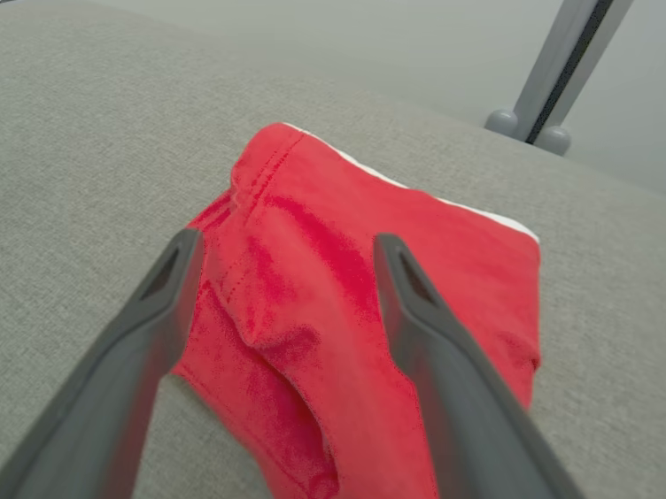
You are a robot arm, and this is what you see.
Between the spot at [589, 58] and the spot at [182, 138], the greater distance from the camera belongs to the spot at [589, 58].
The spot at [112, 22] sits 17.6 inches from the camera.
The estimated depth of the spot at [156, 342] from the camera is 3.0 inches.
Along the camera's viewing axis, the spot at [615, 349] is 8.9 inches out.
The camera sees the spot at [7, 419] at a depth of 6.7 inches.
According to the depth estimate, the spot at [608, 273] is 10.4 inches from the camera.
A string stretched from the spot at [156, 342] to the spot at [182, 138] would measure 9.7 inches.
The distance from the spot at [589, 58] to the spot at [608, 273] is 15.8 inches.
